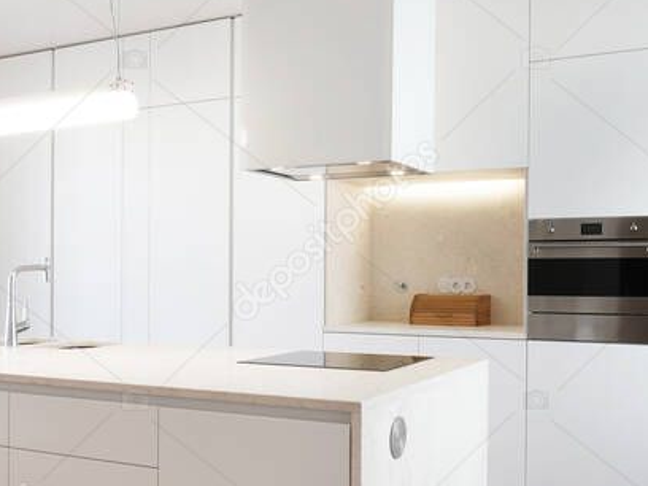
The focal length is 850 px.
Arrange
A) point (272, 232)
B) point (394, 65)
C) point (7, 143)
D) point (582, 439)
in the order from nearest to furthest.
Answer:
point (394, 65), point (582, 439), point (272, 232), point (7, 143)

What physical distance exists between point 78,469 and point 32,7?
332cm

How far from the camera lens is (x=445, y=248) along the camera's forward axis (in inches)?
193

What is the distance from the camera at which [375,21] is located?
9.27 ft

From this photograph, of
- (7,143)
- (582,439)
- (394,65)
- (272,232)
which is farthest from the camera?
(7,143)

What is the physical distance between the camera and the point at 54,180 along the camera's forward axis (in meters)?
5.50

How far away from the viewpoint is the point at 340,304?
471 cm

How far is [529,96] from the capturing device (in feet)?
13.8

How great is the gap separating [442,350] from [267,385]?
2.19 meters

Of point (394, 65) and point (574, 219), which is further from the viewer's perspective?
point (574, 219)

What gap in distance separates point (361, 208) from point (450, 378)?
2.46 m

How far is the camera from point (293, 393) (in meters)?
2.08

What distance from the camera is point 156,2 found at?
479cm

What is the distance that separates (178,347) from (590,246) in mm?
1977

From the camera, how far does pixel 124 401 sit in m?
2.31

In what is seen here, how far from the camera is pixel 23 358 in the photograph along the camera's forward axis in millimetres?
2873

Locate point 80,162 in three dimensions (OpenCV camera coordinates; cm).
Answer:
(-157, -51, 540)

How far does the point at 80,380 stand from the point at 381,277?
294 cm

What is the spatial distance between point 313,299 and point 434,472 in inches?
88.1

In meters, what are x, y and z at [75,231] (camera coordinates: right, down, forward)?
(-1.61, -0.07, 5.40)

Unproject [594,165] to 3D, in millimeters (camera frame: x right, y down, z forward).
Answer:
(1223, -339, 4056)

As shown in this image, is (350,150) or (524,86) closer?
(350,150)

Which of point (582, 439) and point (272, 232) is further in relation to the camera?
point (272, 232)
